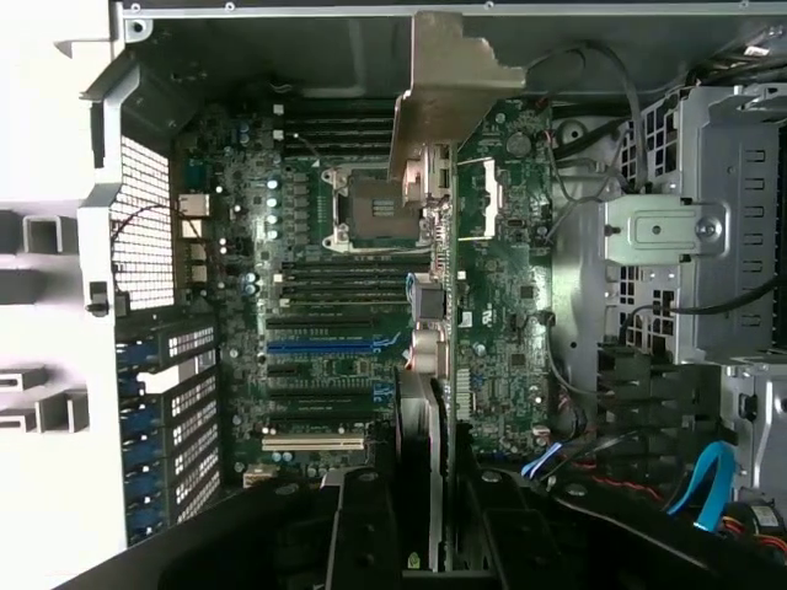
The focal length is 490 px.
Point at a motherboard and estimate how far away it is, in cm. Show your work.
Pixel: (310, 255)
Edges: (194, 294), (550, 285)
Span in the image = sqrt((550 - 194)^2 + (294 - 285)^2) = 356 px
Physical span ≈ 29.9 cm
Depth = focal length * physical span / span in the image = 490 * 29.9 / 356 = 41.2 cm
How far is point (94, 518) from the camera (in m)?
0.44
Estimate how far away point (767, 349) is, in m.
0.34
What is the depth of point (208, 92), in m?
0.38
